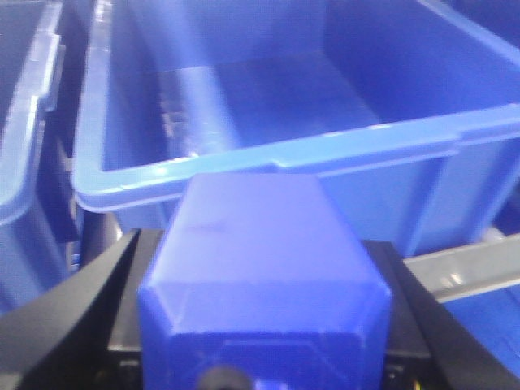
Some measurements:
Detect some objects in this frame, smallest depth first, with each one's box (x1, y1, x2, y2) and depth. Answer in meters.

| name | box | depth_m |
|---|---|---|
| blue plastic bin | [0, 1, 77, 314] | 0.278 |
| blue plastic bin | [73, 0, 520, 255] | 0.483 |

